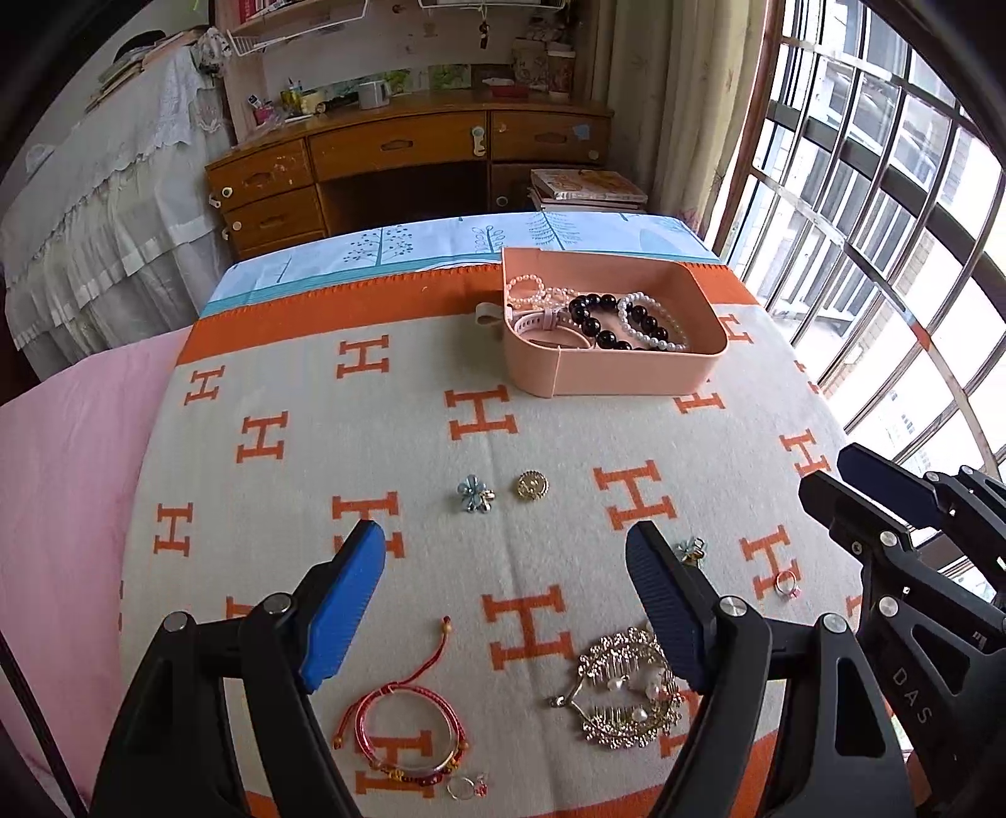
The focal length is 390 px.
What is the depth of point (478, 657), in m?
0.186
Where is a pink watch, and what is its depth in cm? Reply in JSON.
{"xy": [541, 321], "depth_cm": 31.5}
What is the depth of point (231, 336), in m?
0.330
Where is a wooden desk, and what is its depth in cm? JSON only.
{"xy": [409, 158], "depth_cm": 85.2}
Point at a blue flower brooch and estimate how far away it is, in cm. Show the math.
Location: (475, 494)
Endpoints: (459, 483), (489, 511)
Size in pixels = √((489 - 459)² + (511 - 483)²) = 41 px
Actual size ≈ 2.5 cm
Depth = focal length · actual size / size in pixels = 390 · 2.5 / 41 = 23.8 cm
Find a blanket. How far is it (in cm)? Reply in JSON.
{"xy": [283, 504], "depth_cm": 23.4}
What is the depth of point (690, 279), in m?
0.309
